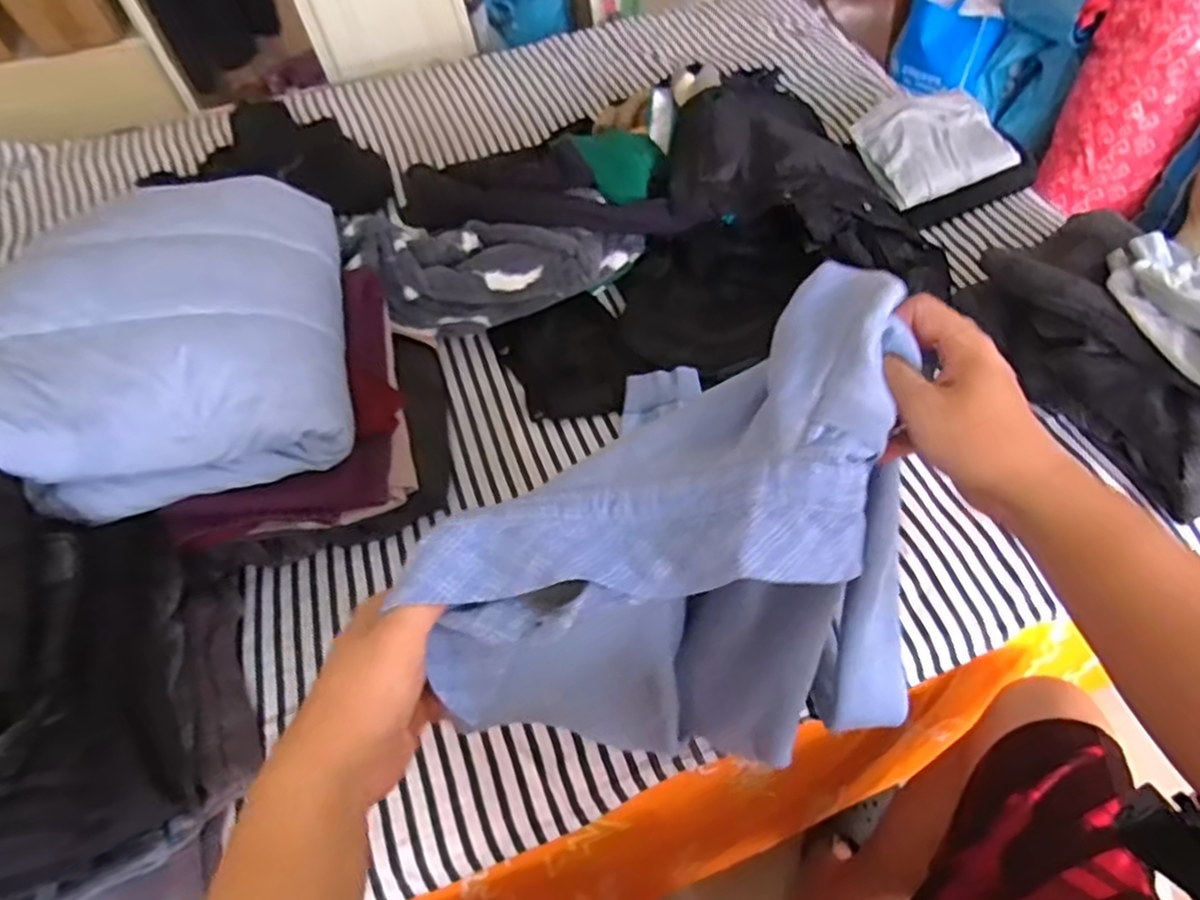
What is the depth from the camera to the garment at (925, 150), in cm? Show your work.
Edges: (866, 167), (987, 114)
Physical size across the view ≈ 19.9 cm
Size in the image = √((987 - 866)² + (167 - 114)²) = 132 px
Focal length ≈ 710 px
Depth = focal length × physical size / size in the image = 710 × 19.9 / 132 = 107.0 cm
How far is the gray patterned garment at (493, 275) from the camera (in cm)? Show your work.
Edges: (342, 235), (638, 258)
Physical size across the view ≈ 38.5 cm
Size in the image = √((638 - 342)² + (258 - 235)²) = 297 px
Depth = focal length × physical size / size in the image = 710 × 38.5 / 297 = 92.0 cm
